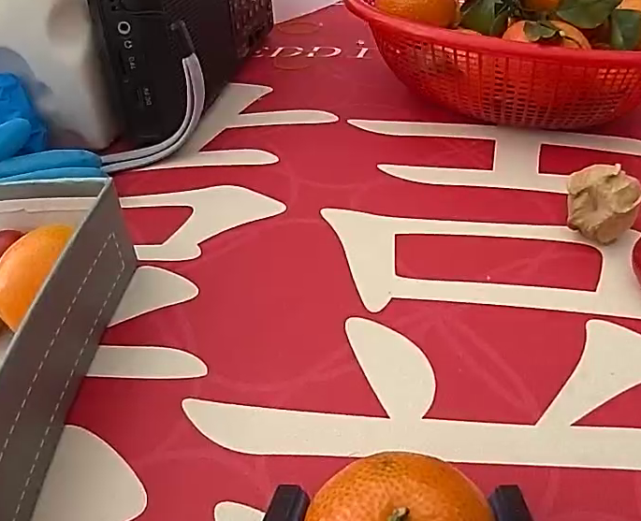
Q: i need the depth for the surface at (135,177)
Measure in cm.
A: It's 24.6 cm away.
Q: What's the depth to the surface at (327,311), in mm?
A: The camera is 172 mm from the surface at (327,311).
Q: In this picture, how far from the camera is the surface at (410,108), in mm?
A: Looks like 269 mm.
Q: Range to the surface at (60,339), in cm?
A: 14.7 cm from the camera.
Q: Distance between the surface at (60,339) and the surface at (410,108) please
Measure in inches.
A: approx 7.5 in
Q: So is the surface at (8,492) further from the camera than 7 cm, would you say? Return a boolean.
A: True
